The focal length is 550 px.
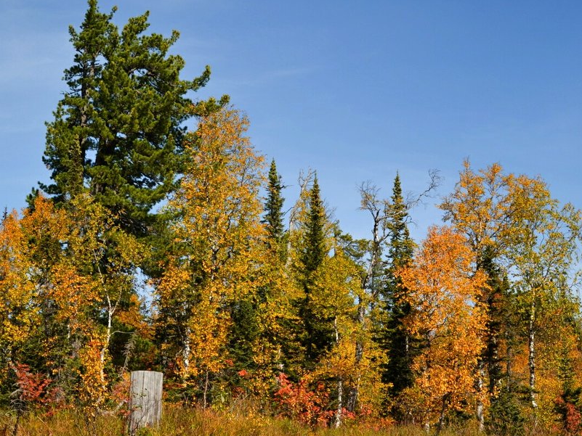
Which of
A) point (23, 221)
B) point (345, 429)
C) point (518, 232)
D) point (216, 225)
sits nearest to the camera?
point (345, 429)

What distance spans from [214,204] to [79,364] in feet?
25.6

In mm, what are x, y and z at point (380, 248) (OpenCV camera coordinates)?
(3938, 1368, 24866)

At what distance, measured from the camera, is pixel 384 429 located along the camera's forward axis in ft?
54.7

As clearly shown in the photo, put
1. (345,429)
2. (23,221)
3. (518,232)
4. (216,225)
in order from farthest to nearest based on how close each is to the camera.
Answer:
(518,232) > (23,221) > (216,225) > (345,429)

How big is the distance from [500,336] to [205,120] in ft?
65.6

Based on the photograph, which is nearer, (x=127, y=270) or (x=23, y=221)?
(x=127, y=270)

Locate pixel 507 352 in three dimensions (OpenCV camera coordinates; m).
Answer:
(13.66, 8.54, 35.83)

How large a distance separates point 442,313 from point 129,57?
1798cm

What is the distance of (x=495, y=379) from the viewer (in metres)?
29.9

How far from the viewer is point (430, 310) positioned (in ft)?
79.4

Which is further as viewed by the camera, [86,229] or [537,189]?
[537,189]

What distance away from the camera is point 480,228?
31.0 meters

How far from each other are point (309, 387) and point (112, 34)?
19747 mm

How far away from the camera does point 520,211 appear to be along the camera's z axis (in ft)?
101

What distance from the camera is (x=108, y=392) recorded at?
1578 cm

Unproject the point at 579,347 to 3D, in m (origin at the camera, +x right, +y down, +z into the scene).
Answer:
(38.13, 17.33, 75.80)

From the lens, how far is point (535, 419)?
2659 centimetres

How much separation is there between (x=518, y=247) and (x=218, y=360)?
18.4m

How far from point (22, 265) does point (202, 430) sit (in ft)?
52.9

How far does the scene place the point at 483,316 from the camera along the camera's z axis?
24.4 meters

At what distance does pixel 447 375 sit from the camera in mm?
22383
